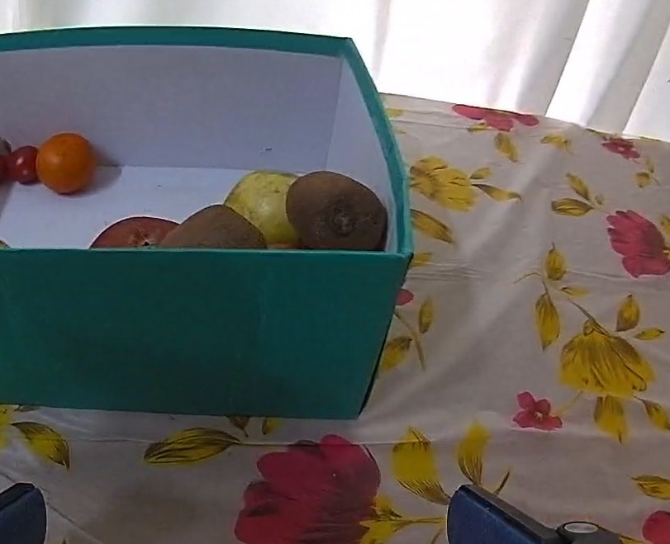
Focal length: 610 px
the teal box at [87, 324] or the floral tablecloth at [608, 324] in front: The teal box.
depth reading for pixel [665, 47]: 52 cm.
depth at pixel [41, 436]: 26 cm.
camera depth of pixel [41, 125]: 39 cm.
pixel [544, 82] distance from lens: 55 cm.
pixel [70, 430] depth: 27 cm.
